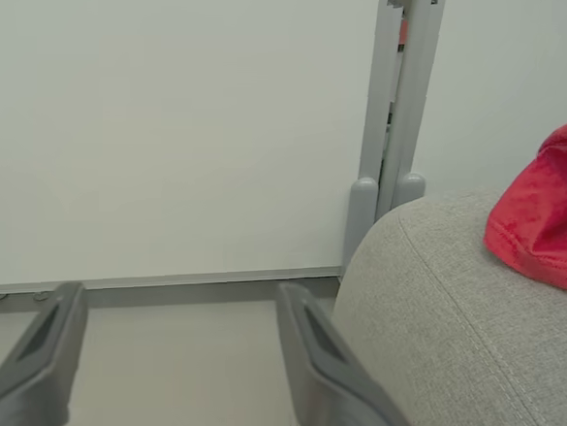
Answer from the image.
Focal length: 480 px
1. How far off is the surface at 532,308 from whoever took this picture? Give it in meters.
0.342 m
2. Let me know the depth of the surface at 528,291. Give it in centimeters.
35.3 cm
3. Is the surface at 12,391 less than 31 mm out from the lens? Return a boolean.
false
